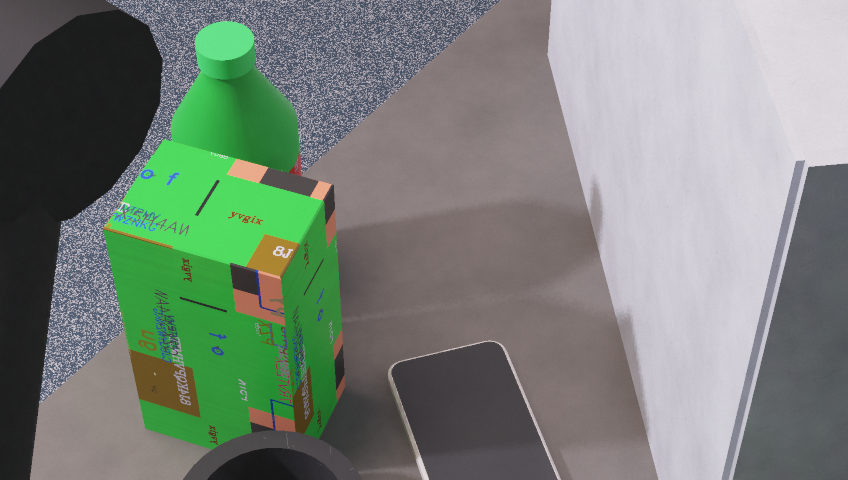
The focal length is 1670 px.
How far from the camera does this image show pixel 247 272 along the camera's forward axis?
788mm

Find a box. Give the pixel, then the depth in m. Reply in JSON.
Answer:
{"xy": [228, 296], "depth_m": 0.807}

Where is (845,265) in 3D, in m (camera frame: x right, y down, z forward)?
(0.165, 0.010, 0.656)

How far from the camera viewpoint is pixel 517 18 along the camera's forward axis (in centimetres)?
115.9

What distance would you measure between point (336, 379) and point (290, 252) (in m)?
0.150

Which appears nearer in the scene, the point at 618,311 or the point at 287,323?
the point at 287,323

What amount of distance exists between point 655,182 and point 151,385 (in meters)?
0.286

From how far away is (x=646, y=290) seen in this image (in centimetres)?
89.0

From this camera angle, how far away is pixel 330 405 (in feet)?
3.036

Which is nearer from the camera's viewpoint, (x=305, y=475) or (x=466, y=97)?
(x=305, y=475)

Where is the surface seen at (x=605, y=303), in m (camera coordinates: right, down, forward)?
(0.107, 0.037, 0.987)

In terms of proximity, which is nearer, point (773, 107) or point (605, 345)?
point (773, 107)

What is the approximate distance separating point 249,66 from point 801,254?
12.85 inches

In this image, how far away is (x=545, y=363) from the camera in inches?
37.68

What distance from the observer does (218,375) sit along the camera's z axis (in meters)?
0.860

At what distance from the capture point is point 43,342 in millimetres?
469

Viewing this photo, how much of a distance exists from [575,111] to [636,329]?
181mm

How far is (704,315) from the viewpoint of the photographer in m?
0.770
